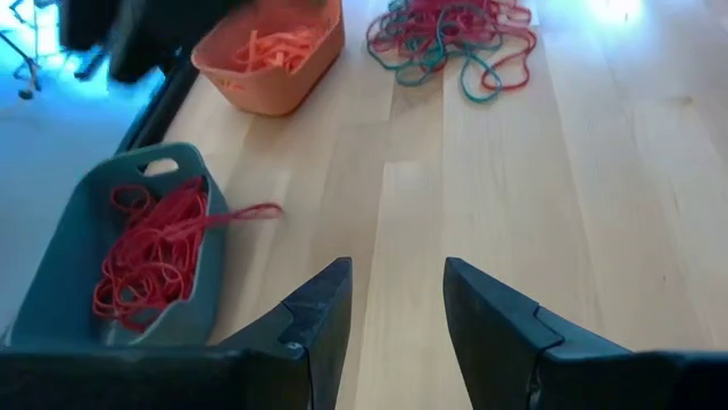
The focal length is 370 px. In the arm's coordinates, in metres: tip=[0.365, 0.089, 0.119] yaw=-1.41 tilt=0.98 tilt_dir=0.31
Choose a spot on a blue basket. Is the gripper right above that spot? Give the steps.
Blue basket: at (57, 322)
Spot straight below the gripper: (434, 368)
Offset right in the picture: about -0.238 m
Offset up in the picture: about 0.027 m
Picture right, in the arm's axes = (cos(yaw), sin(yaw)) = (cos(-1.41), sin(-1.41)) = (0.160, -0.987)
Picture up, in the arm's axes = (-sin(yaw), cos(yaw)) = (0.987, 0.160)
Move = offset right * picture right + offset up * picture up = -0.238 * (0.160, -0.987) + 0.027 * (0.987, 0.160) = (-0.011, 0.239) m
New position = tip + move = (0.365, 0.089) + (-0.011, 0.239) = (0.354, 0.328) m
Length of the move = sqrt((-0.011)^2 + 0.239^2) = 0.239 m
Lined up (within 0.02 m)? 0.239 >= 0.02, so no
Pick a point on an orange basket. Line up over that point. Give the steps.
Orange basket: at (266, 91)
Spot straight below the gripper: (434, 368)
Offset right in the picture: about -0.129 m
Offset up in the picture: about 0.240 m
Picture right, in the arm's axes = (cos(yaw), sin(yaw)) = (cos(-1.41), sin(-1.41)) = (0.160, -0.987)
Picture up, in the arm's axes = (-sin(yaw), cos(yaw)) = (0.987, 0.160)
Move = offset right * picture right + offset up * picture up = -0.129 * (0.160, -0.987) + 0.240 * (0.987, 0.160) = (0.216, 0.166) m
New position = tip + move = (0.365, 0.089) + (0.216, 0.166) = (0.581, 0.255) m
Length of the move = sqrt(0.216^2 + 0.166^2) = 0.272 m
Lined up to begin with (within 0.02 m)? 0.272 >= 0.02, so no
